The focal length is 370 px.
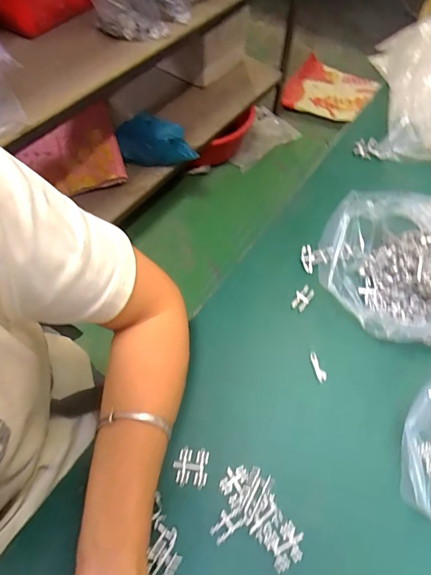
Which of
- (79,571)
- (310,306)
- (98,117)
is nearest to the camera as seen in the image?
(79,571)

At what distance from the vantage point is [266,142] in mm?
1583

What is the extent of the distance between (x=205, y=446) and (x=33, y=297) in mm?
200

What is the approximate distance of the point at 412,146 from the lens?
1.735 feet

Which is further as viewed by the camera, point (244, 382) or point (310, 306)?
point (310, 306)

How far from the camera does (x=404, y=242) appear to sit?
0.44 meters

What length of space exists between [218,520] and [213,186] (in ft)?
4.25

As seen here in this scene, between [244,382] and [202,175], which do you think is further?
[202,175]

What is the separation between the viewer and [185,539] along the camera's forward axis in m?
0.30

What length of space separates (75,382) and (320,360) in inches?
11.31

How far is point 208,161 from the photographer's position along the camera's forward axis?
1442mm

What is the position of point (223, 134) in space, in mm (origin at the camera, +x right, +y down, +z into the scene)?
(28, -541, 1319)

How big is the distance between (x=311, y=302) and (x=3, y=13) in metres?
0.97

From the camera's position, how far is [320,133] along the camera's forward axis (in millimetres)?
1660

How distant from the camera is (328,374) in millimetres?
377

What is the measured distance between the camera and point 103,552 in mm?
250

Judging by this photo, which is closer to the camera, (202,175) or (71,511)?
(71,511)

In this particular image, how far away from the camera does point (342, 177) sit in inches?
21.71

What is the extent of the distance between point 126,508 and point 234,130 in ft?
4.19

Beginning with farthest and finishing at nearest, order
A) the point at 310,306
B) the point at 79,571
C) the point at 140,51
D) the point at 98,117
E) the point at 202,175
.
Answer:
the point at 202,175 > the point at 98,117 > the point at 140,51 > the point at 310,306 > the point at 79,571

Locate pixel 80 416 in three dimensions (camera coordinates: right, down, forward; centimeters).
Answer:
(-15.5, 14.8, 42.7)

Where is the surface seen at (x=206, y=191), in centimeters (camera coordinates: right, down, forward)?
(-3.5, -37.4, 145.0)

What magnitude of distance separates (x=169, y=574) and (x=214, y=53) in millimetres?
1532
